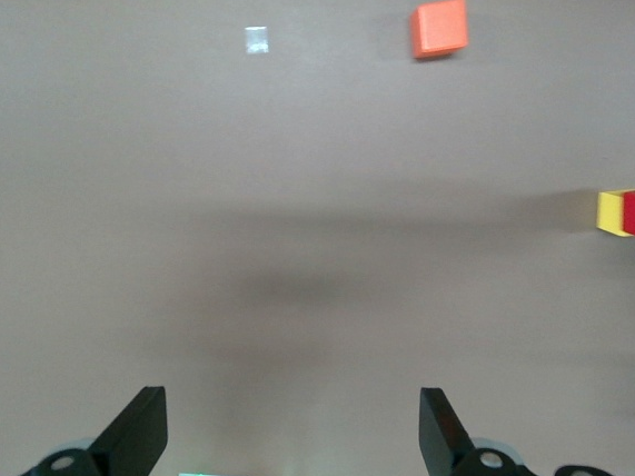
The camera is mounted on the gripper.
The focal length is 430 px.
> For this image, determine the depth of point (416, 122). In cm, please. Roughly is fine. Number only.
54
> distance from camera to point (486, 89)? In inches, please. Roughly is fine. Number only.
21
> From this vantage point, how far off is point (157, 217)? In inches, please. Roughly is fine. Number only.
22
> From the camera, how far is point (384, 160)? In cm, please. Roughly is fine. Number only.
55
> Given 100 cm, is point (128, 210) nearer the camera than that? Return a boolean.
True
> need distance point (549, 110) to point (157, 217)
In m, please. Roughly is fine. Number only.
0.52
